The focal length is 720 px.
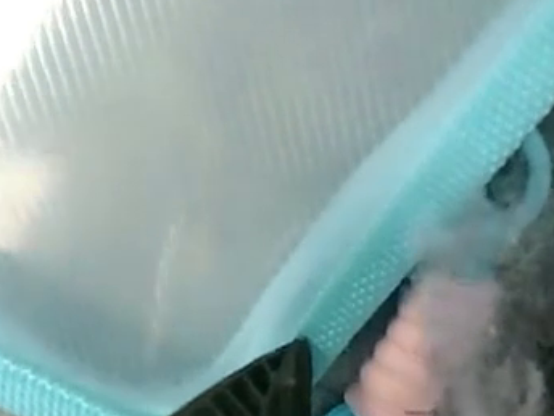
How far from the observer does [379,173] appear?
0.12m

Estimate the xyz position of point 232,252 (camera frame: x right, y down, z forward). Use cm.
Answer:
(-0.8, 0.8, 13.3)

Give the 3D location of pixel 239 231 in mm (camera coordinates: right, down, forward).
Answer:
(-7, 4, 132)

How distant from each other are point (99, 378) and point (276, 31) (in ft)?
0.24

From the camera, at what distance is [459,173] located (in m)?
0.12

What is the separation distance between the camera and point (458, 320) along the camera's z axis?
0.13 m

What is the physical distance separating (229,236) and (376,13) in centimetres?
4.6

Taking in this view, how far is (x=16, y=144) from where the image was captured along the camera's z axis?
0.14 metres

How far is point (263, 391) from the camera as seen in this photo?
11.7cm

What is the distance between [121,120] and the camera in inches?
5.16

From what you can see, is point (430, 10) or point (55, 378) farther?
point (55, 378)

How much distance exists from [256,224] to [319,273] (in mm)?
14

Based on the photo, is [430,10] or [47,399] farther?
[47,399]

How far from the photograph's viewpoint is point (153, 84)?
0.423 feet

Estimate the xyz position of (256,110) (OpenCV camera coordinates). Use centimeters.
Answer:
(-0.3, -1.7, 12.7)

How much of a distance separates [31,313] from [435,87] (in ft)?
0.28

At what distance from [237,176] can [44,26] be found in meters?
0.04

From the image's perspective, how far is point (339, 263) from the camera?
4.98 inches

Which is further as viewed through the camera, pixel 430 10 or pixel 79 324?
pixel 79 324

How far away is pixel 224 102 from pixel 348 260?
0.113 ft

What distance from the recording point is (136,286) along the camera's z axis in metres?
0.14
